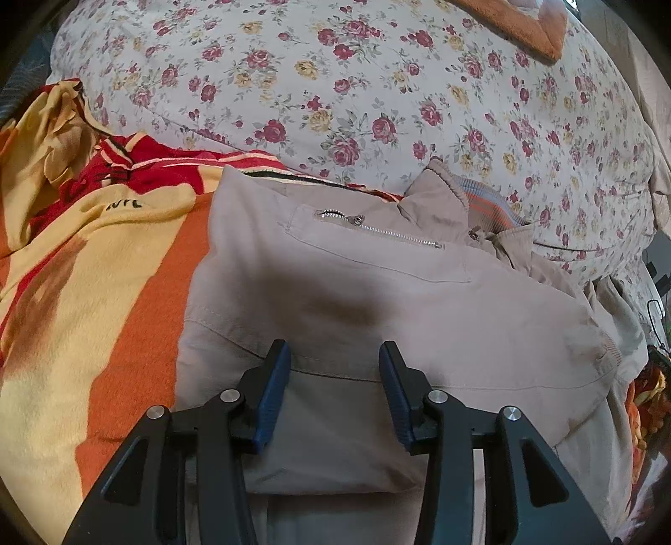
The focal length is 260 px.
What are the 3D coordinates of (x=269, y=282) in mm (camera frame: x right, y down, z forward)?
(-33, 1, 129)

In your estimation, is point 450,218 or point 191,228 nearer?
point 191,228

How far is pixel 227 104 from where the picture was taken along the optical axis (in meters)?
0.206

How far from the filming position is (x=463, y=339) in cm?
14.2

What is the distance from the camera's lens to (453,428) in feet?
0.197

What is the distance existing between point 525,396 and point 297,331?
15.5cm

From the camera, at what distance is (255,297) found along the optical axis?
0.405 feet

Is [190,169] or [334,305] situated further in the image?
[190,169]

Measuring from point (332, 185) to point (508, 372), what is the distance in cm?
22.1

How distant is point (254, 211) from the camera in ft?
0.483

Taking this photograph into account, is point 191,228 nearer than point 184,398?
No

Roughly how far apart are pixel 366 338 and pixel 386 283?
0.121ft

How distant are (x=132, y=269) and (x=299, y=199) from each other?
5.13 inches

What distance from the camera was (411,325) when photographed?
13.8 centimetres

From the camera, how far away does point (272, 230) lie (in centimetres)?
14.5

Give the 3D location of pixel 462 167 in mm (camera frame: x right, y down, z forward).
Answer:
(141, -127, 243)

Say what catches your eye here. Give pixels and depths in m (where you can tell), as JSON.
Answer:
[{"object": "orange cloth", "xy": [520, 25]}, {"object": "beige jacket", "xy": [377, 302], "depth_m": 0.139}, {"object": "zip pocket", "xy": [377, 228], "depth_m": 0.188}, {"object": "floral bedsheet", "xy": [335, 84], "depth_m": 0.206}]

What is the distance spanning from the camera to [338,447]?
0.303ft
